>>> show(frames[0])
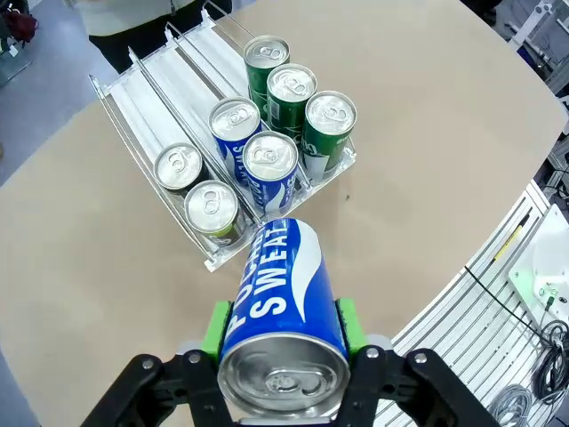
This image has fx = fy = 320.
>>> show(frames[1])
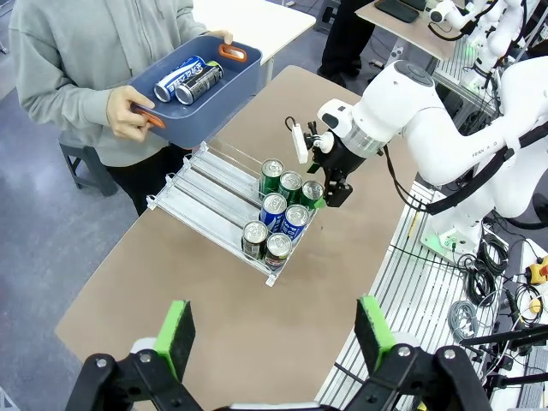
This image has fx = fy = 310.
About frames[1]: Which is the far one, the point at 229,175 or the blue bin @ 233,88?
The point at 229,175.
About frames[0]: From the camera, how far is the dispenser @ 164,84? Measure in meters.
Approx. 0.468 metres.
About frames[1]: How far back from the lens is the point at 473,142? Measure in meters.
Approx. 0.428 metres.
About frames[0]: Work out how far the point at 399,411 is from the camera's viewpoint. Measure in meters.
Approx. 0.479 metres.
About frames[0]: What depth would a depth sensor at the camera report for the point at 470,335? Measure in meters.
Approx. 0.518 metres.
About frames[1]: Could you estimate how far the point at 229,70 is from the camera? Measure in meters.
Approx. 0.704 metres.
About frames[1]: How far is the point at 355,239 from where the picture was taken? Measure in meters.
Approx. 0.795 metres.
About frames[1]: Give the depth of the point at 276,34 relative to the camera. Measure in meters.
Approx. 1.223 metres.
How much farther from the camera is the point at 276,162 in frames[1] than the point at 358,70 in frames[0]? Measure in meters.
0.218 metres.
